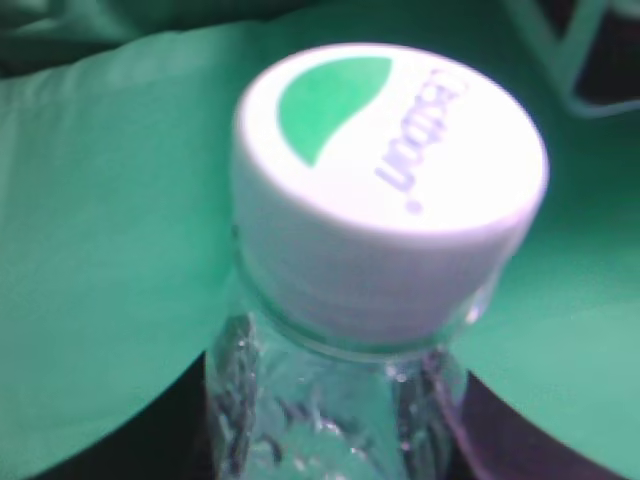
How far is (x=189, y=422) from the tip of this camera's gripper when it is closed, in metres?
0.052

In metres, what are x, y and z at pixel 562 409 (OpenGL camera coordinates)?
(0.146, -0.112, -0.299)

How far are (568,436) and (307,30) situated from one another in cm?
42.4

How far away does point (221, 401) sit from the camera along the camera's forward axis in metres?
0.082

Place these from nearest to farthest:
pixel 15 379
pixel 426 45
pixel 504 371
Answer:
pixel 504 371 → pixel 15 379 → pixel 426 45

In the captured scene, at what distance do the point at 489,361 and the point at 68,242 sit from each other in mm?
340

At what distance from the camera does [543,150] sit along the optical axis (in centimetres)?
39.8

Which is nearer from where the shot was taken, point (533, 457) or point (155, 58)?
point (533, 457)

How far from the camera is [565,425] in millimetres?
294

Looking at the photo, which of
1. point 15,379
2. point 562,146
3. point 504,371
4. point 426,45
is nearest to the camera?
point 504,371

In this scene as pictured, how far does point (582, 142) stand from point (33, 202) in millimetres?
469

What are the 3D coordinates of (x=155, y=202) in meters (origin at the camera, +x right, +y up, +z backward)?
(-0.141, 0.018, -0.423)

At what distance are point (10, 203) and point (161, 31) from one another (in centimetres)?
23.6

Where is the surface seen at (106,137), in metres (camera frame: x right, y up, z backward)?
(-0.203, 0.082, -0.471)

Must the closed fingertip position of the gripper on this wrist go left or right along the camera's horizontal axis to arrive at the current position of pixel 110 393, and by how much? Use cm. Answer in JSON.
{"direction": "left", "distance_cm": 14.7}

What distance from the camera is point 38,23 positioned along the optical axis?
492mm

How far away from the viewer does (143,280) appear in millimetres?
384

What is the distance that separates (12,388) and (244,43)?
14.69 inches

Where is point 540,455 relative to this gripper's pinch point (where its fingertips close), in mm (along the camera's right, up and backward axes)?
(27, 5, 54)

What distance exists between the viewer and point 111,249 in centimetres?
40.4

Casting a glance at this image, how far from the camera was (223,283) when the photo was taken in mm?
373

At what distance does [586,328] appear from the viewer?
32.1cm

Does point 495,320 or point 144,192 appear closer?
point 495,320

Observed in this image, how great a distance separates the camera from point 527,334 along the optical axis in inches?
12.75

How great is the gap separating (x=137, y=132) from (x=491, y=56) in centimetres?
34.0

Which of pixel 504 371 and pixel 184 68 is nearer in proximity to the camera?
pixel 504 371

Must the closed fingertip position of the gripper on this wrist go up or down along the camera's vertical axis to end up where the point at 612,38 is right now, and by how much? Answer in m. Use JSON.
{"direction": "up", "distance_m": 0.169}
